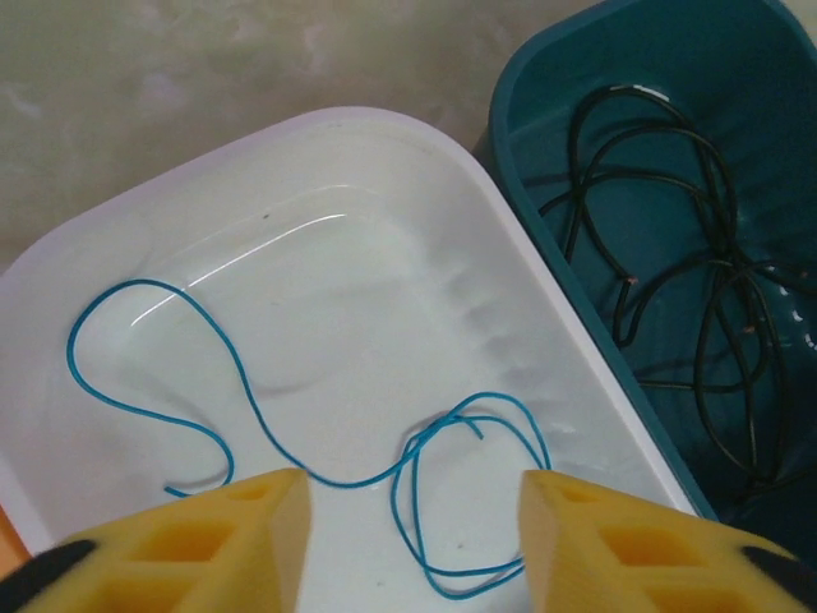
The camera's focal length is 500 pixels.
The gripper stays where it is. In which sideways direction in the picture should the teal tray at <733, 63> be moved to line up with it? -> left
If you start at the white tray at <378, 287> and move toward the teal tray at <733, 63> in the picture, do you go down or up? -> up
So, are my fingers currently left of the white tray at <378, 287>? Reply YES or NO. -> NO
